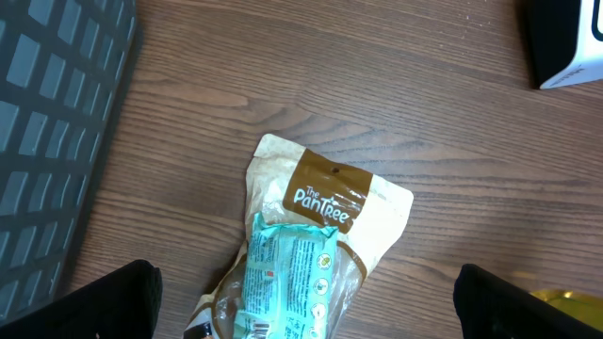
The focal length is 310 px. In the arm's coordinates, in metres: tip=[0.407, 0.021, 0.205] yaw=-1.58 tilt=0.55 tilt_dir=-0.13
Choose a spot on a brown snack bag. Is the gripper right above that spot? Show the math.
Brown snack bag: at (308, 189)
Going straight down, the gripper lands at: (286, 229)
Offset right in the picture ≈ 0.020 m
Offset up in the picture ≈ 0.033 m
Picture right, in the arm's axes = (cos(yaw), sin(yaw)) = (cos(-1.58), sin(-1.58)) = (-0.009, -1.000)
Picture up, in the arm's axes = (-sin(yaw), cos(yaw)) = (1.000, -0.009)
Move = offset right × picture right + offset up × picture up = 0.020 × (-0.009, -1.000) + 0.033 × (1.000, -0.009) = (0.033, -0.020) m
Goal = tip + move = (0.407, 0.021) + (0.033, -0.020) = (0.440, 0.001) m
Length of the move = √(0.033² + (-0.020)²) = 0.039 m
Lined up (within 0.02 m)? 0.039 ≥ 0.02, so no
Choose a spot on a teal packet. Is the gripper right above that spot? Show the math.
Teal packet: at (284, 310)
Going straight down, the gripper lands at: (286, 229)
Offset right in the picture ≈ 0.000 m
Offset up in the picture ≈ -0.066 m
Picture right, in the arm's axes = (cos(yaw), sin(yaw)) = (cos(-1.58), sin(-1.58)) = (-0.009, -1.000)
Picture up, in the arm's axes = (-sin(yaw), cos(yaw)) = (1.000, -0.009)
Move = offset right × picture right + offset up × picture up = 0.000 × (-0.009, -1.000) + (-0.066) × (1.000, -0.009) = (-0.066, 0.001) m
Goal = tip + move = (0.407, 0.021) + (-0.066, 0.001) = (0.341, 0.022) m
Length of the move = √((-0.066)² + 0.001²) = 0.066 m
Lined up (within 0.02 m)? 0.066 ≥ 0.02, so no
